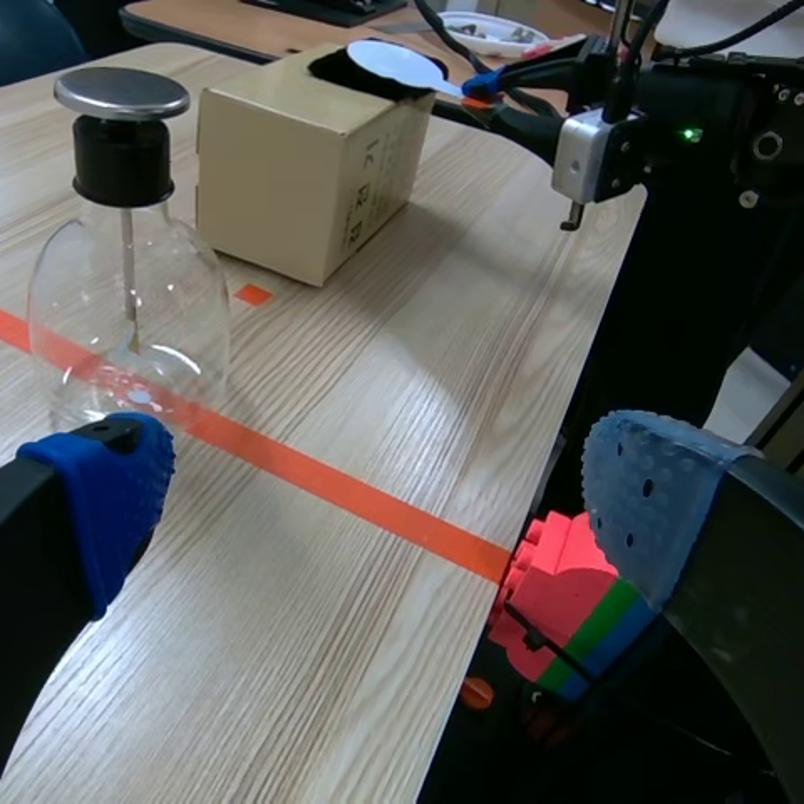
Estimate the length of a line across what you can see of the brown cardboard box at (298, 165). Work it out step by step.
True span ≈ 12.5 cm
Endpoints: (261, 266), (329, 82)
Span in the image = sqrt((329 - 261)^2 + (266 - 82)^2) = 196 px
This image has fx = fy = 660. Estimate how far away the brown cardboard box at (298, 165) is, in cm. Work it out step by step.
Distance = focal length * true span / span in the image = 660 * 12.5 / 196 = 42.1 cm
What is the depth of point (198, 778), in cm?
21.8
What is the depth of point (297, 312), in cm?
42.0
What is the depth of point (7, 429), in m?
0.321
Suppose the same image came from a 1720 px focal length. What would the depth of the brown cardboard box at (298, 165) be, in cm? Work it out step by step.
Distance = focal length * true span / span in the image = 1720 * 12.5 / 196 = 109.7 cm
